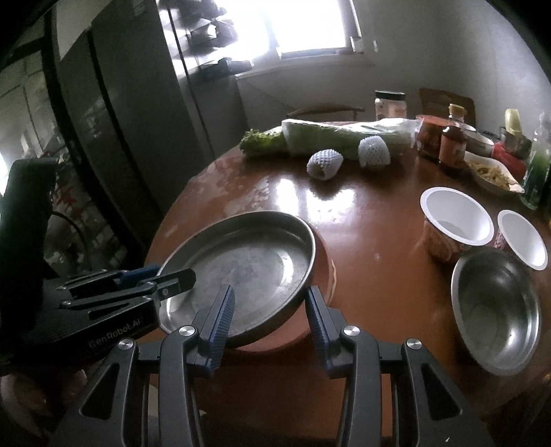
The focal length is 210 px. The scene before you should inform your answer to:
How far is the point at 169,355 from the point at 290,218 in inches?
5.42

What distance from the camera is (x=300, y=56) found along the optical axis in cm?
99.3

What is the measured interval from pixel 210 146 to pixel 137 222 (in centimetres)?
86.5

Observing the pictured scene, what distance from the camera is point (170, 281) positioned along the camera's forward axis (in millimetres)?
147

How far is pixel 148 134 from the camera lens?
81.5cm

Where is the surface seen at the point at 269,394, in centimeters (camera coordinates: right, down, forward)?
(-0.2, 13.6, 14.5)

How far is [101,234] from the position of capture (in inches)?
51.12

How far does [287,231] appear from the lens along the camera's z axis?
7.10 inches

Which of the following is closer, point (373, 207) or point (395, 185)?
point (373, 207)

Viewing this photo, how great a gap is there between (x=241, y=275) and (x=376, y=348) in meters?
0.122

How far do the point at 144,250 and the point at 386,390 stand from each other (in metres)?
1.822

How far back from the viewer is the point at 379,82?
944 millimetres

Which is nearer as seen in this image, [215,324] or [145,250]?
[215,324]

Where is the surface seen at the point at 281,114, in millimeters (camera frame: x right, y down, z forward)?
(64, -801, 1247)

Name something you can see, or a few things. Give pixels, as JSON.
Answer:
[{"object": "steel bowl", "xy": [496, 309]}, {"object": "red-brown plate", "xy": [324, 268]}, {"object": "food dish", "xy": [492, 173]}]

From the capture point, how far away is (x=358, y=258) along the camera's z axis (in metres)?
0.232

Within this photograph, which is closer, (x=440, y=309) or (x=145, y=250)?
(x=440, y=309)

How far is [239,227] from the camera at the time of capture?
0.204 m
